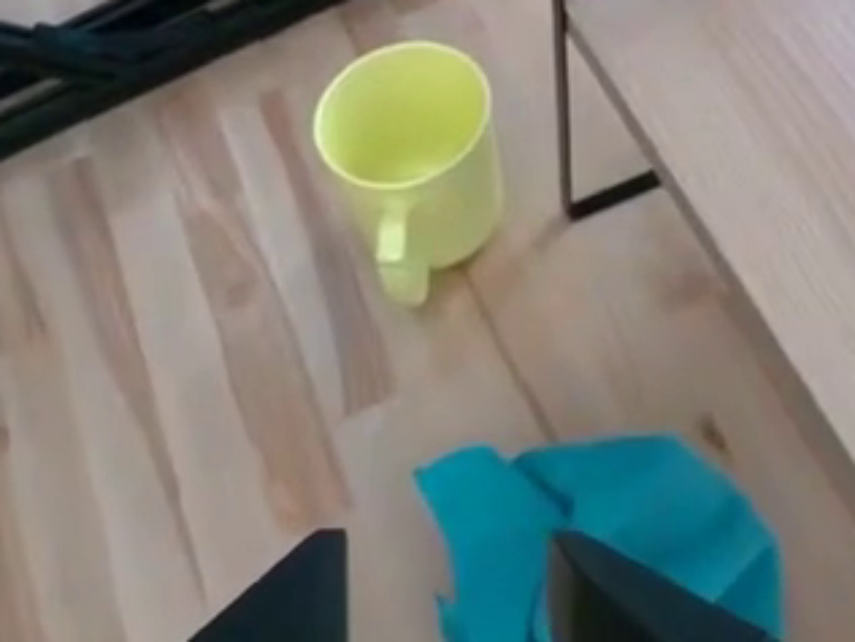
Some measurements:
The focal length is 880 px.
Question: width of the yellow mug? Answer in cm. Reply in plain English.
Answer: Best guess: 7cm.

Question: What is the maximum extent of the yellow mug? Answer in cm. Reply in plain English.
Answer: I'd say 11cm.

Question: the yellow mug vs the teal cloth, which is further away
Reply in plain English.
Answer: The yellow mug is deeper.

